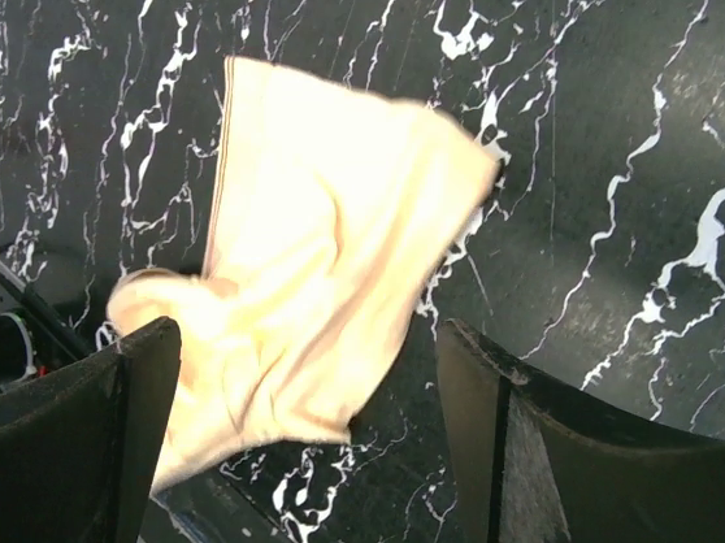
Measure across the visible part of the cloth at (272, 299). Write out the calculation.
Actual size ≈ 24.4 cm
Edges: (186, 477), (372, 94)
Apparent size = √((372 - 186)² + (477 - 94)²) = 426 px
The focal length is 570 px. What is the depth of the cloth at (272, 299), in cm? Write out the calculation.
Depth = focal length · actual size / apparent size = 570 · 24.4 / 426 = 32.6 cm
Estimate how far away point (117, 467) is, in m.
0.104
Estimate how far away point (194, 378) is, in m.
0.336
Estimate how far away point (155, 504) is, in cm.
45.1
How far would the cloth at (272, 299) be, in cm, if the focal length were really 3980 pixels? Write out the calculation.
Depth = focal length · actual size / apparent size = 3980 · 24.4 / 426 = 228.0 cm
